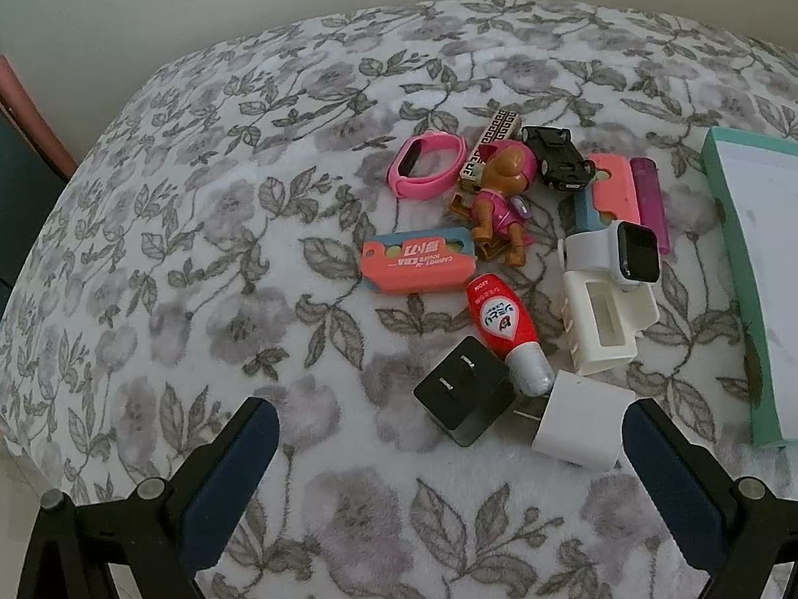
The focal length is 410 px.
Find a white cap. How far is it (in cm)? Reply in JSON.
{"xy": [532, 375], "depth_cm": 19.3}
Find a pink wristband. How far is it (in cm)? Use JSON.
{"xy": [407, 186], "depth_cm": 28.3}
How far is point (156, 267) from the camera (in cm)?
30.8
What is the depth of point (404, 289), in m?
0.246
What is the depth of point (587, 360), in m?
0.192
